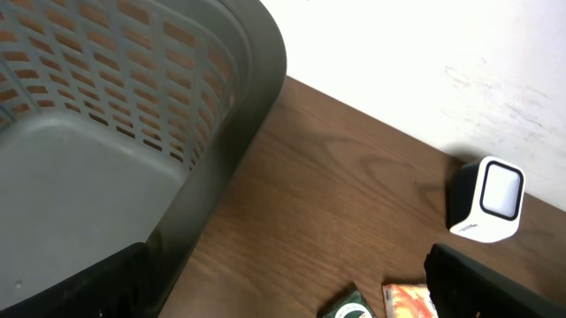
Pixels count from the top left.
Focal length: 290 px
Question: Find the difference in distance from the camera, the spot at (546, 171) versus the spot at (113, 170). Use m.
Answer: Seen from the camera, the spot at (546, 171) lies further off than the spot at (113, 170) by about 0.140 metres.

Question: Find the difference in distance from the camera, the spot at (239, 187) versus the spot at (232, 131). Use m.
Answer: Seen from the camera, the spot at (239, 187) lies further off than the spot at (232, 131) by about 0.272 metres.

Question: Find the difference in distance from the camera, the spot at (421, 179) versus the spot at (174, 12). Use m.
Answer: Seen from the camera, the spot at (421, 179) lies further off than the spot at (174, 12) by about 0.320 metres.

